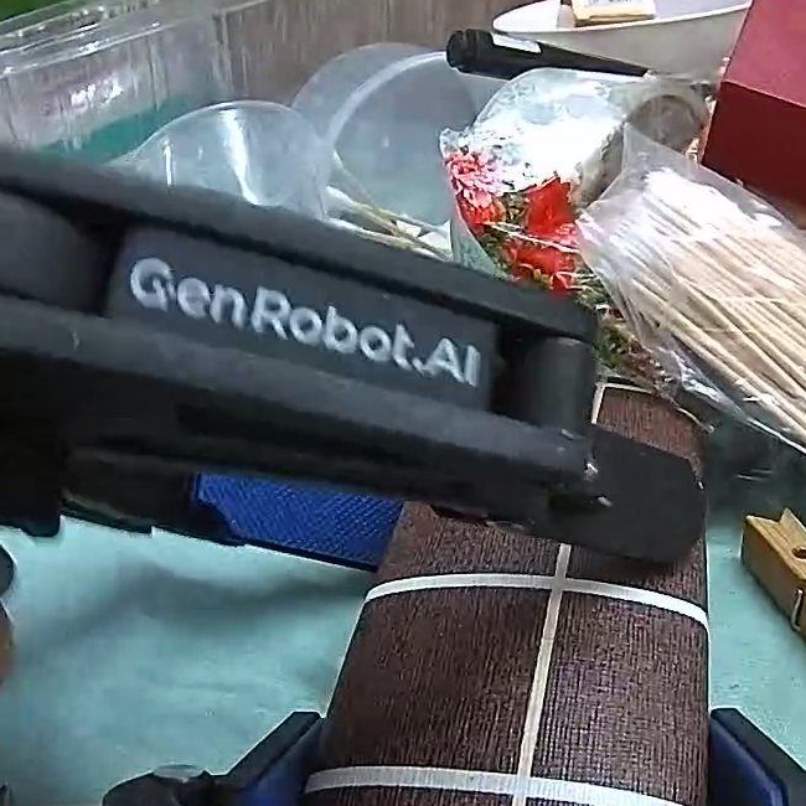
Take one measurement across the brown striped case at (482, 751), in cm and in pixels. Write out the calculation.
Actual span ≈ 5.3 cm
Edge pixels: (323, 729), (705, 784)
Apparent span = √((705 − 323)² + (784 − 729)²) = 386 px
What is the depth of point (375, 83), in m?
0.28
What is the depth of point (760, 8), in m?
0.25
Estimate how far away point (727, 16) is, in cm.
31.3
